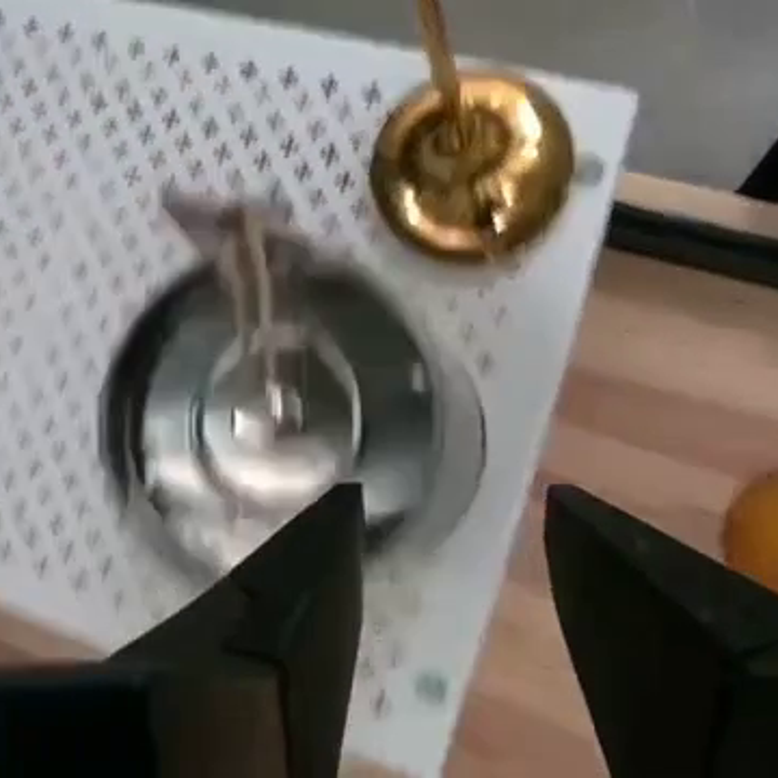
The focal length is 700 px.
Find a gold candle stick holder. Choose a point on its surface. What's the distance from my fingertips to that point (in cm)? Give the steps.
Where the fingertips would meet: pixel (466, 510), depth ~ 10.9 cm
Gold candle stick holder: pixel (470, 171), depth ~ 21.6 cm
Ahead = object depth - fingertip depth = 21.6 - 10.9 = 10.7 cm
Right of the fingertips ~ 1.2 cm
Down from the fingertips ~ -8.7 cm
Straight-line distance = sqrt(ahead**2 + right**2 + down**2) = sqrt(10.7**2 + 1.2**2 + (-8.7)**2) = 13.8 cm
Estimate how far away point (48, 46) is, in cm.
27.1
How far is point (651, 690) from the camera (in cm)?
7.2
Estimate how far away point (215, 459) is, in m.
0.150
